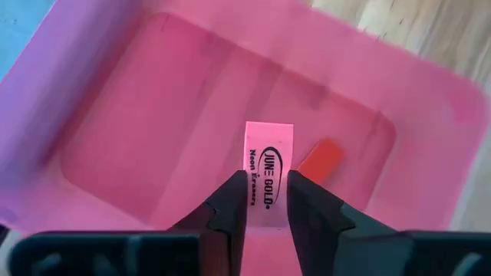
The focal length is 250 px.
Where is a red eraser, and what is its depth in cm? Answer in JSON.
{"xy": [322, 159], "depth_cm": 18.9}
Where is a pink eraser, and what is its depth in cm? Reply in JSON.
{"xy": [269, 166], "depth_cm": 10.2}
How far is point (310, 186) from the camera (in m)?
0.09
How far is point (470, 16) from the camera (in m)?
0.21
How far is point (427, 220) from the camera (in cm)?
19.0
